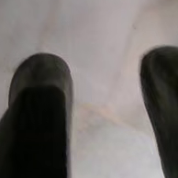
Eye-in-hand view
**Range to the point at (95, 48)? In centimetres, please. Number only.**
67.4

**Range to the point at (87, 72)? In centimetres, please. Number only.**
67.2

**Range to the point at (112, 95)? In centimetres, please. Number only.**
67.9

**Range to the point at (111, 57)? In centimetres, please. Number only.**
67.8

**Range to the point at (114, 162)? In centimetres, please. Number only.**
68.1

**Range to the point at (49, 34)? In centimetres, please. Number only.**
66.1

